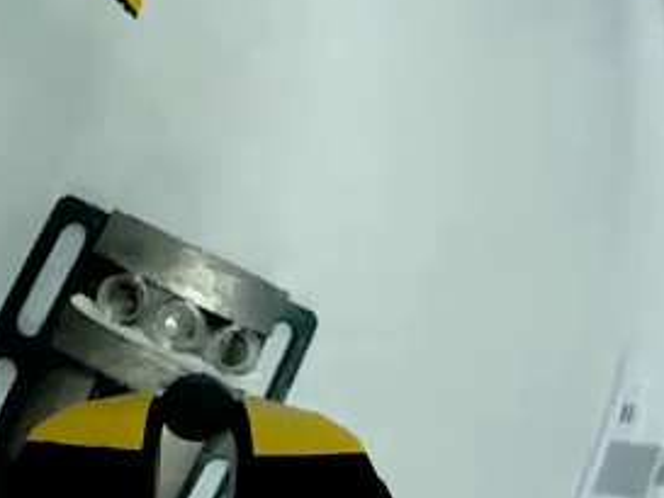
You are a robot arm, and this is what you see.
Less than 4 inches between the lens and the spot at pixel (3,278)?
No

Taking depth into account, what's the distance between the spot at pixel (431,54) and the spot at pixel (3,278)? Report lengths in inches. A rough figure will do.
11 inches

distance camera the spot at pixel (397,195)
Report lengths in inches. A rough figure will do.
11 inches

